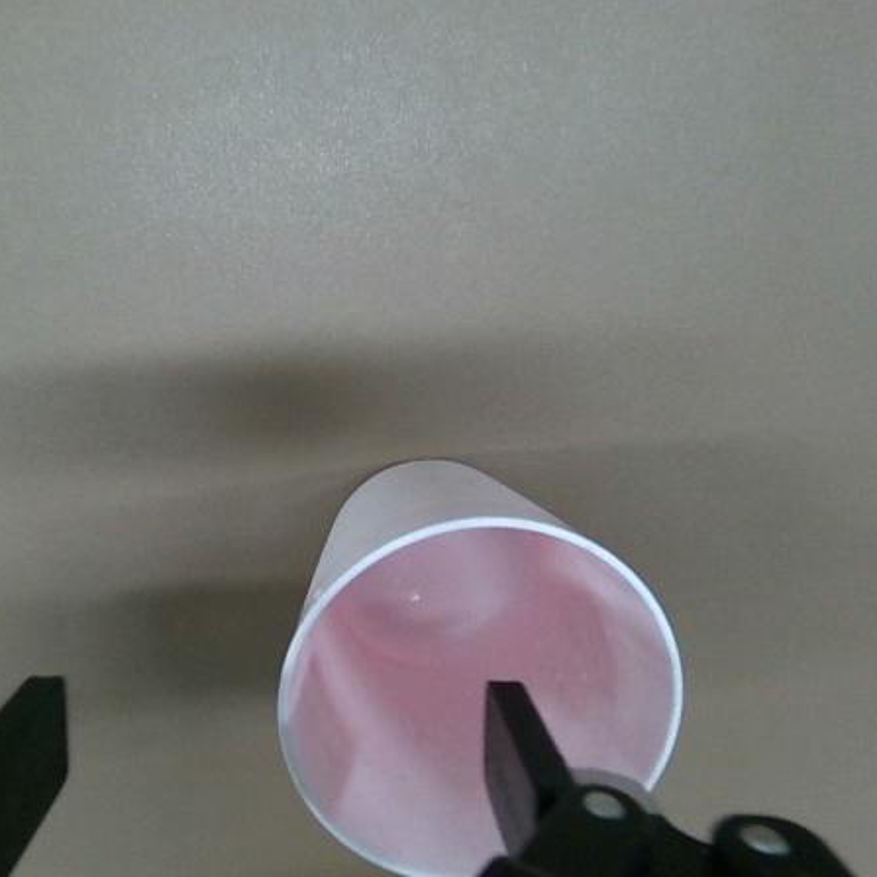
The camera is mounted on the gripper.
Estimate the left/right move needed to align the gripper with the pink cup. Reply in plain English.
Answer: The left-right offset of the pink cup with respect to the end effector is 4.7 cm to the right.
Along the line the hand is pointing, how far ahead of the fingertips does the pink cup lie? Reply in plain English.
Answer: Depth-wise, along the approach, the pink cup lies in front of the fingers by 5.8 cm.
